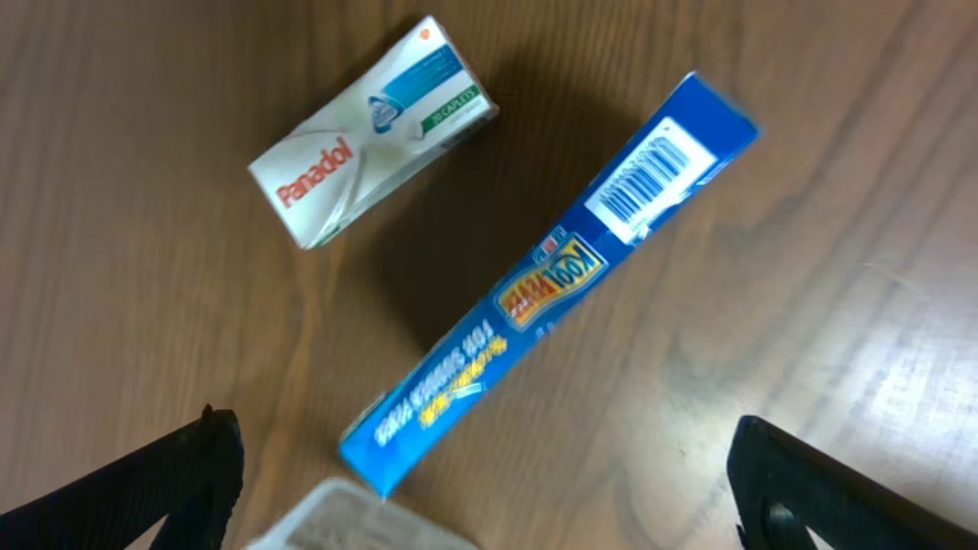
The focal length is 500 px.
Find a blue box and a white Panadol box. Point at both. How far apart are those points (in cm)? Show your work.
Blue box: pixel (694, 136), depth: about 13.7 cm
White Panadol box: pixel (391, 122), depth: about 22.9 cm
Gap across the image: about 10.6 cm
Depth gap = 22.9 - 13.7 = 9.2 cm
Distance = sqrt(gap across the image^2 + depth gap^2) = sqrt(10.6^2 + 9.2^2) = 14.0 cm
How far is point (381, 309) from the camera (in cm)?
27.8
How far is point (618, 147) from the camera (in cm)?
23.9
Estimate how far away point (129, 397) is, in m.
0.33
